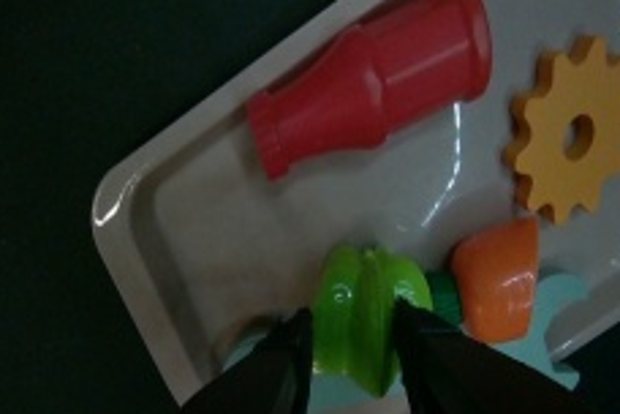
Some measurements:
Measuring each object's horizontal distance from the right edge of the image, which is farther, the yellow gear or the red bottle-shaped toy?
the red bottle-shaped toy

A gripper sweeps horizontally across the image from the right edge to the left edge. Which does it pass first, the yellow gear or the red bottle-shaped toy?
the yellow gear

